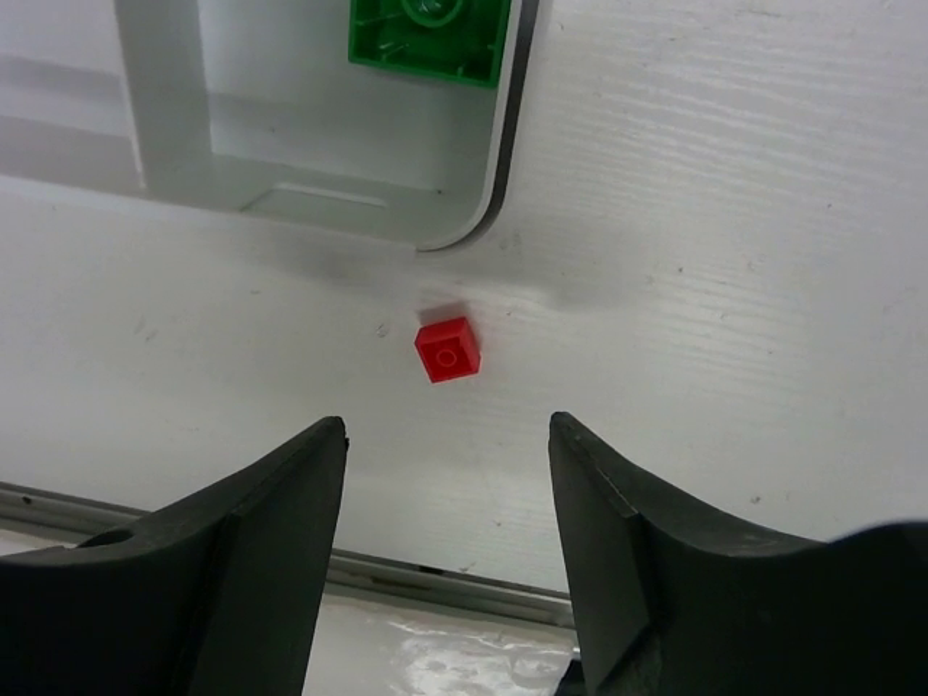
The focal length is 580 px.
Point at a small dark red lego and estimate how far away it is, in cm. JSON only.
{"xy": [450, 351], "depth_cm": 17.9}
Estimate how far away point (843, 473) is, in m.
0.20
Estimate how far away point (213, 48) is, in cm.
14.3
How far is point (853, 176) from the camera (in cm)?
14.8
